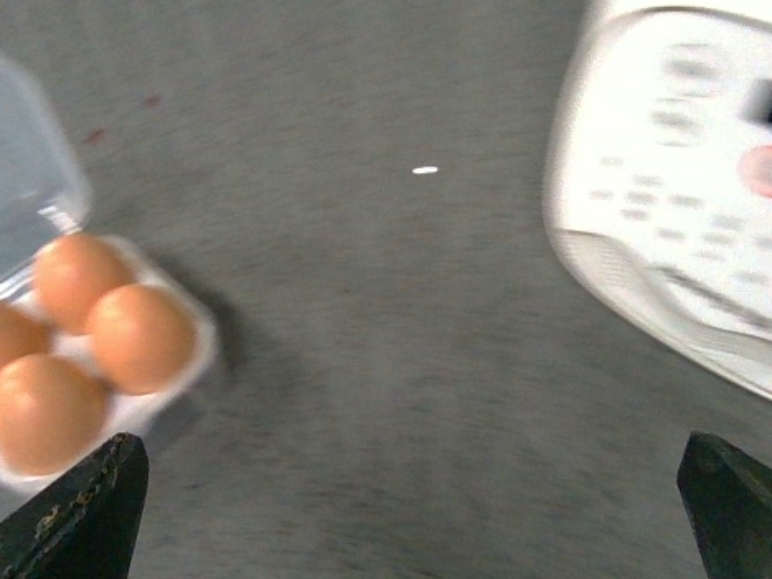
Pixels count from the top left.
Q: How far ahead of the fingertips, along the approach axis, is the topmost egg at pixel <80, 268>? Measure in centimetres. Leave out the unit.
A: 17.1
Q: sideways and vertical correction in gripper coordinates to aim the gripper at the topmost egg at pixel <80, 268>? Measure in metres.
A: 0.122 left, then 0.055 down
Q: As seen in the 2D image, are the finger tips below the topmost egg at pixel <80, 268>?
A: yes
